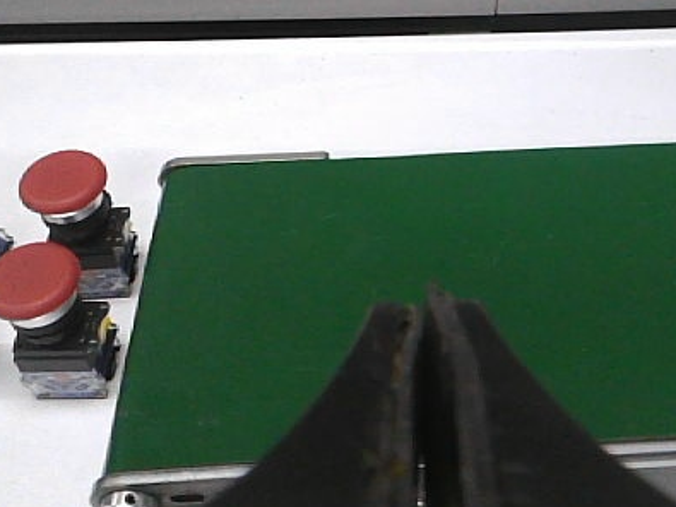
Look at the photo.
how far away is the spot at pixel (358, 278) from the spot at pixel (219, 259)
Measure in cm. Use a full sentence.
The 3D distance between the spot at pixel (219, 259) and the spot at pixel (358, 278) comes to 6.0 cm.
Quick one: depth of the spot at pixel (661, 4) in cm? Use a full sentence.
As far as I can tell, the spot at pixel (661, 4) is 54.5 cm from the camera.
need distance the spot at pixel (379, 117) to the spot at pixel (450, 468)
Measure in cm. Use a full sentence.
A straight line from the spot at pixel (379, 117) to the spot at pixel (450, 468) would be 43.6 cm long.
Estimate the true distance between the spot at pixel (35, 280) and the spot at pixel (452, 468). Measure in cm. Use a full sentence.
The spot at pixel (452, 468) lies at a distance from the spot at pixel (35, 280) of about 29.8 cm.
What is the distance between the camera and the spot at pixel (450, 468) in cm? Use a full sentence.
In this image, the depth of the spot at pixel (450, 468) is roughly 9.0 cm.
